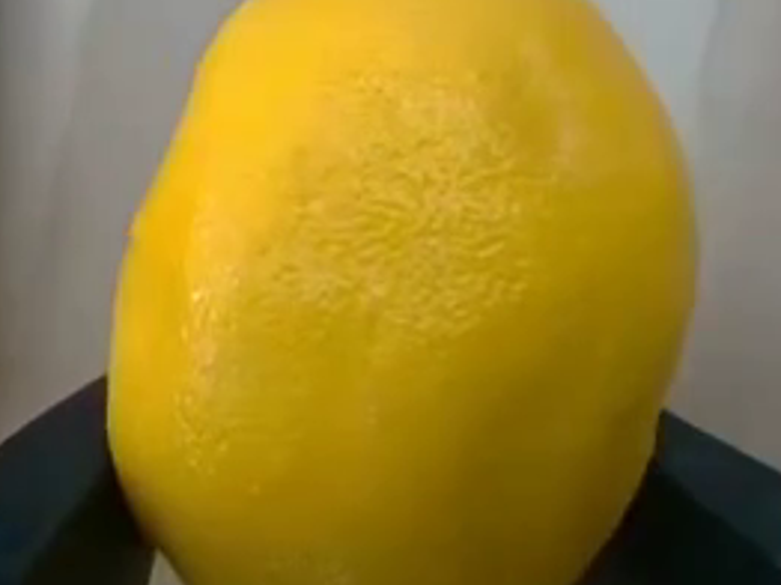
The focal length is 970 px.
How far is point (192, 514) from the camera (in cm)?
7.3
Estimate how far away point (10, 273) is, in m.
0.147
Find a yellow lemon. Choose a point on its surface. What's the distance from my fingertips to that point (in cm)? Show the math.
Where the fingertips would meet: pixel (362, 402), depth ≈ 11.0 cm
Yellow lemon: pixel (400, 285), depth ≈ 6.8 cm
Ahead = object depth − fingertip depth = 6.8 − 11.0 = -4.2 cm
Right of the fingertips ≈ -0.1 cm
Down from the fingertips ≈ -1.5 cm
Straight-line distance = √(ahead² + right² + down²) = √((-4.2)² + (-0.1)² + (-1.5)²) = 4.5 cm
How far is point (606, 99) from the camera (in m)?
0.071
